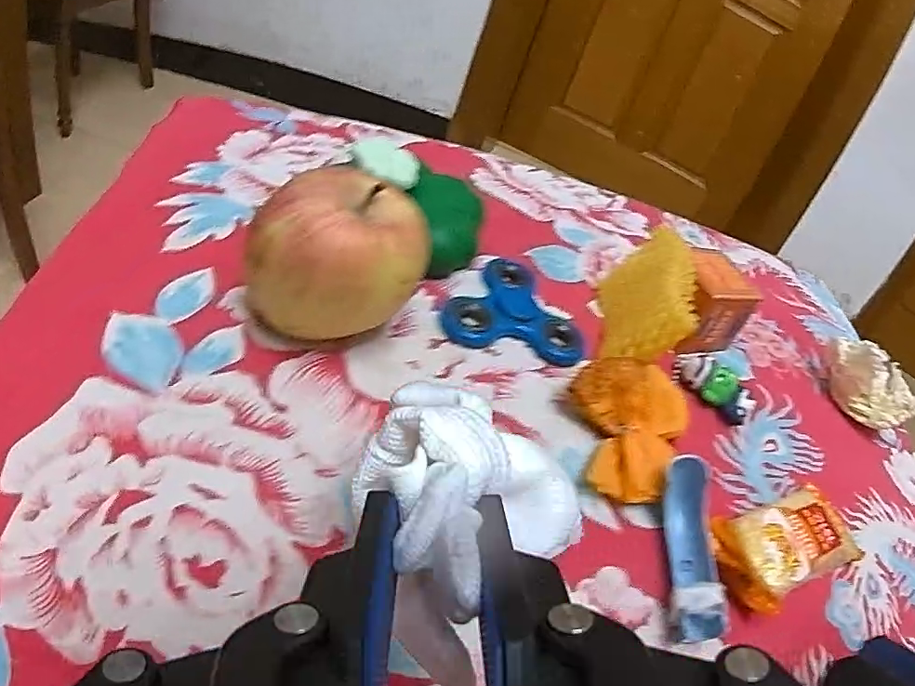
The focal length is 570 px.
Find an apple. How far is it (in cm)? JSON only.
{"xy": [337, 244], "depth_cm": 19.8}
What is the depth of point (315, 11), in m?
1.359
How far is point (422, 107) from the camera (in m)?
1.485
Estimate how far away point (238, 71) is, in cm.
154.4
